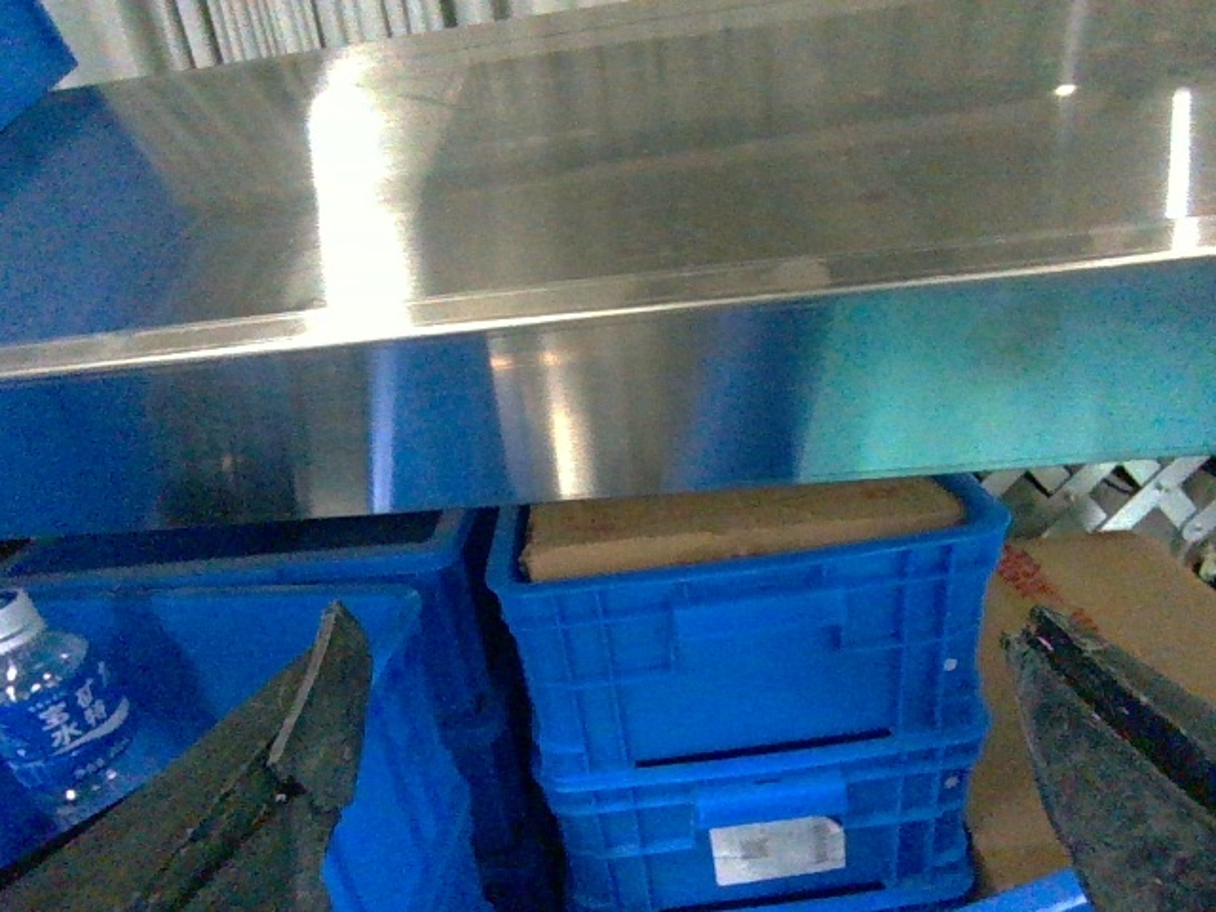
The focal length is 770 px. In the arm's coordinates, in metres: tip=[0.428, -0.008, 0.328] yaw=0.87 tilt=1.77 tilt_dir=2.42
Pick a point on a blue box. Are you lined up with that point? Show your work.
Blue box: at (711, 660)
Going straight down, the gripper lands: below the image
Offset right in the image ≈ 0.022 m
Offset up in the image ≈ 0.327 m
Image right, in the arm's axes = (cos(yaw), sin(yaw)) = (cos(0.87), sin(0.87)) = (0.645, 0.764)
Image up, in the arm's axes = (-sin(yaw), cos(yaw)) = (-0.764, 0.645)
Move = offset right × image right + offset up × image up = 0.022 × (0.645, 0.764) + 0.327 × (-0.764, 0.645) = (-0.236, 0.228) m
New position = tip + move = (0.428, -0.008) + (-0.236, 0.228) = (0.192, 0.220) m
Distance to move = √((-0.236)² + 0.228²) = 0.328 m
Lined up (within 0.02 m)? 0.328 ≥ 0.02, so no
